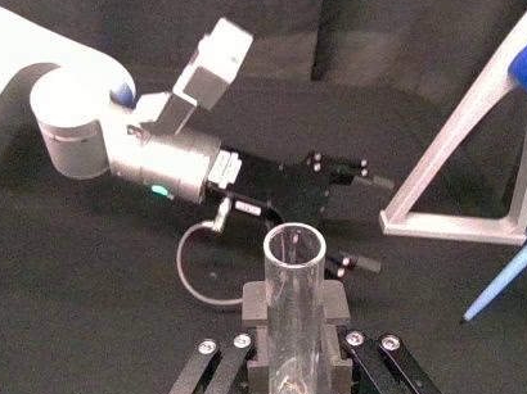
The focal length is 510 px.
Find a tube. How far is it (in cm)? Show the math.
Position in the image: (294, 247)
Endpoints: (267, 311), (321, 311)
Apparent span = 321 − 267 = 54 px
Physical span ≈ 1.5 cm
Distance from the camera = focal length × physical span / apparent span = 510 × 1.5 / 54 = 14.2 cm
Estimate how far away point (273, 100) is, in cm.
77.4
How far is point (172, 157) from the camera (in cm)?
39.9
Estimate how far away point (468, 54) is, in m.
0.83
